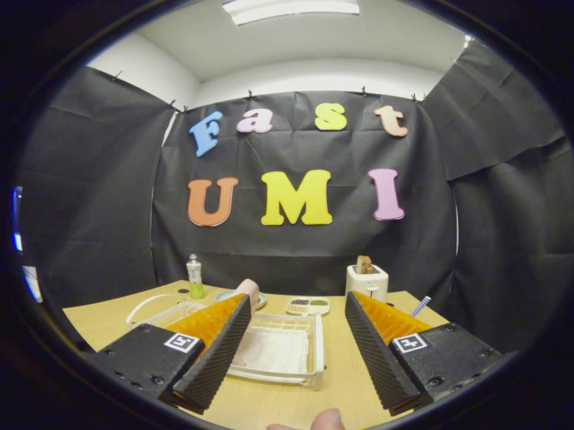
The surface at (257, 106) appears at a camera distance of 107.9 centimetres.
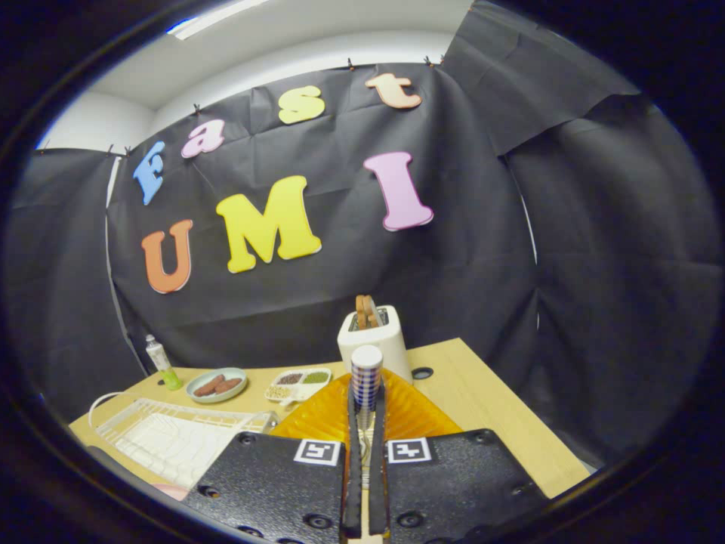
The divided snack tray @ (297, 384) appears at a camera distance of 53.4 centimetres.
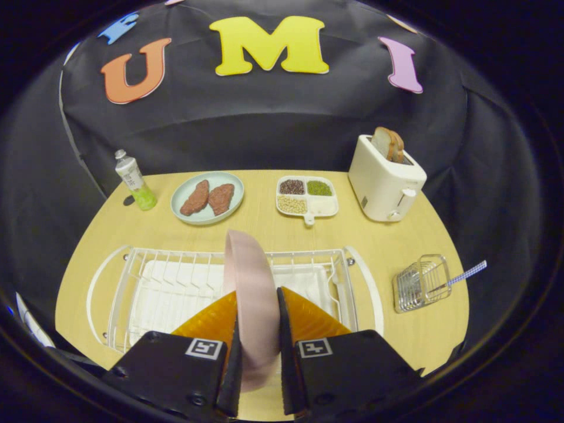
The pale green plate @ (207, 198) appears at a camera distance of 48.9 centimetres.
